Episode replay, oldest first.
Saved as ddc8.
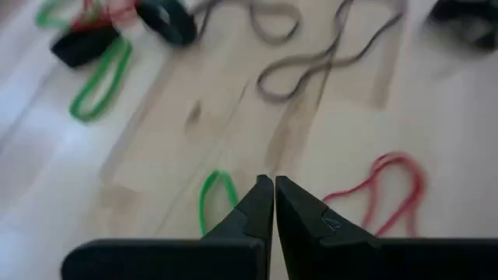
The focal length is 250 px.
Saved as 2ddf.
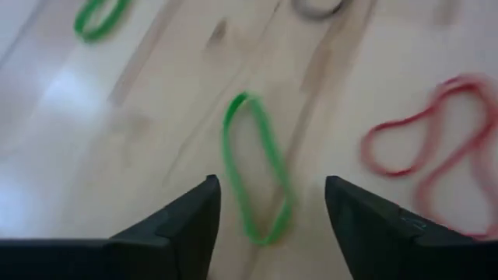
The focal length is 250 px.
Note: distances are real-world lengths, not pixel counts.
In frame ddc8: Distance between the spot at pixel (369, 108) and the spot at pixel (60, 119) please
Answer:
Approx. 0.234 m
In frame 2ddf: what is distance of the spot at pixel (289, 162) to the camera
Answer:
Approx. 0.131 m
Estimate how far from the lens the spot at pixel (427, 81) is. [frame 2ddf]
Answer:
Approx. 0.134 m
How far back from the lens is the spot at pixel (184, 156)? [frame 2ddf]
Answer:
Approx. 0.139 m
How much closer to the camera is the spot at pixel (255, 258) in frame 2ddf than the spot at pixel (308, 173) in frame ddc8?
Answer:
0.041 m
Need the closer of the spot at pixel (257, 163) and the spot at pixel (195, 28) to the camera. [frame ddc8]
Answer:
The spot at pixel (257, 163)
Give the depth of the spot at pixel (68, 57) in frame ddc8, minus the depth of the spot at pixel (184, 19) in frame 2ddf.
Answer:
0.038 m
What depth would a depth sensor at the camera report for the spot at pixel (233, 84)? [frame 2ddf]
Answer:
Approx. 0.147 m
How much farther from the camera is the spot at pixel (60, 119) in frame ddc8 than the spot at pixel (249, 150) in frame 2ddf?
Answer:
0.062 m
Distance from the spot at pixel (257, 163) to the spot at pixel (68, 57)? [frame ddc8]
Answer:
Approx. 0.177 m
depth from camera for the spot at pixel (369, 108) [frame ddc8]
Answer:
Approx. 0.173 m
